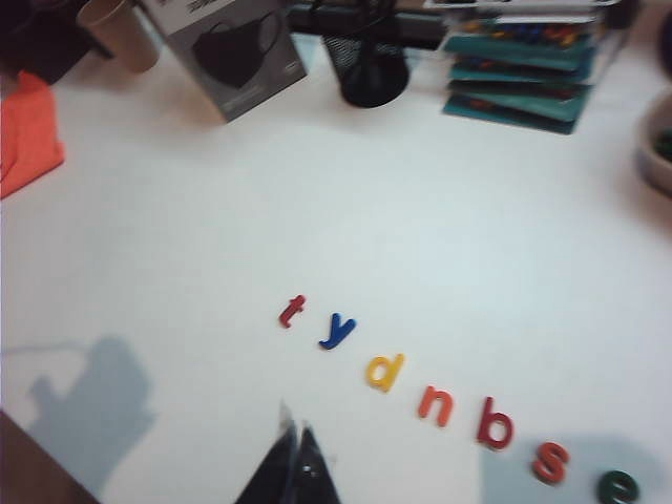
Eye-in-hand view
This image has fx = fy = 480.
<question>How far from point (534, 468) is point (562, 253)? Answer in cm.</question>
<answer>approx. 17 centimeters</answer>
<question>If you stretched a string from point (441, 256) straight to point (455, 45), how long would it be? Answer in cm.</question>
<answer>approx. 23 centimeters</answer>
<question>Estimate the camera's range to point (562, 253). Answer in cm.</question>
<answer>approx. 39 centimeters</answer>
